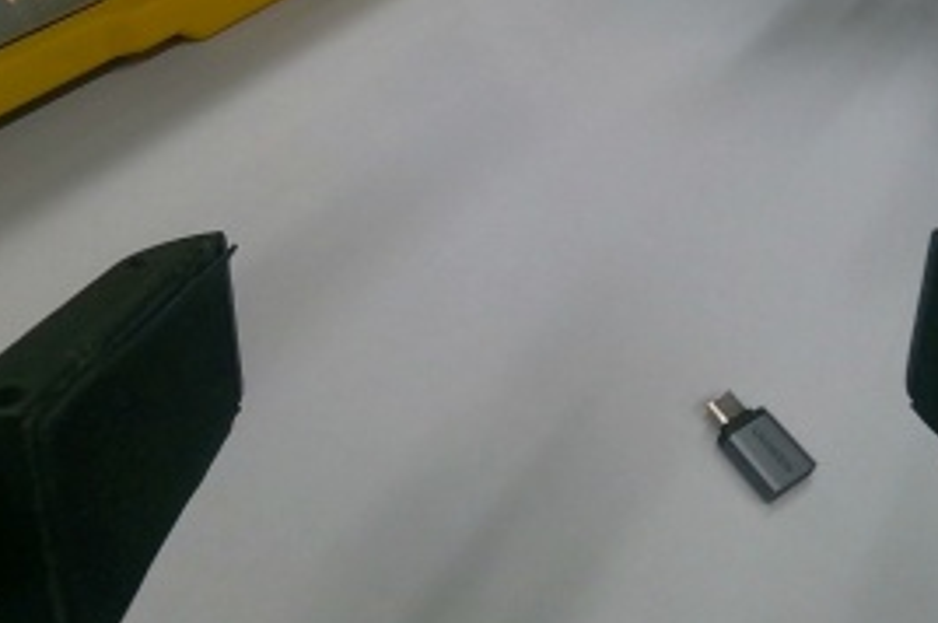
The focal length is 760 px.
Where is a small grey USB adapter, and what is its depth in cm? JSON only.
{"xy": [768, 456], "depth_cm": 17.9}
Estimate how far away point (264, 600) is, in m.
0.159
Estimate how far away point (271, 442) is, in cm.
18.3
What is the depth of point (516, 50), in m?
0.295
